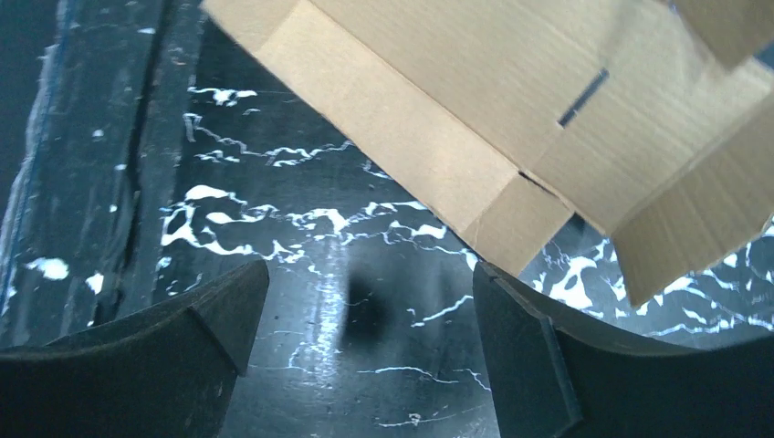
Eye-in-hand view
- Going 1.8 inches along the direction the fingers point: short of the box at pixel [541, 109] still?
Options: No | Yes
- Yes
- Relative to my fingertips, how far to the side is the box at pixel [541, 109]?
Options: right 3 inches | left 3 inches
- right 3 inches
